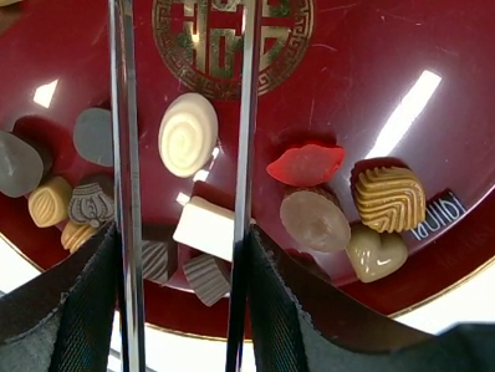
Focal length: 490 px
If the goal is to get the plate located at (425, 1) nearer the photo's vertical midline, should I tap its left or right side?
Right.

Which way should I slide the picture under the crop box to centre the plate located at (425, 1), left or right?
Left.

